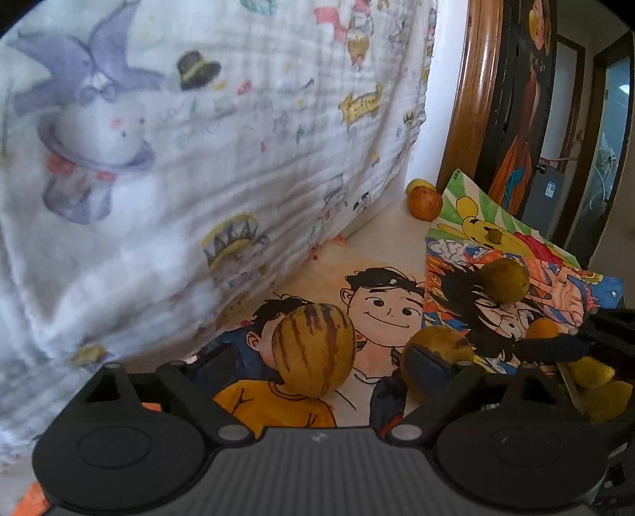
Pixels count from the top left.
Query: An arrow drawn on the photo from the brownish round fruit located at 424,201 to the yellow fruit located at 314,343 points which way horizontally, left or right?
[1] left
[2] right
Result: [1]
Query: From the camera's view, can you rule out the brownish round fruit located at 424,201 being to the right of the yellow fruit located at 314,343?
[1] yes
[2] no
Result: [2]
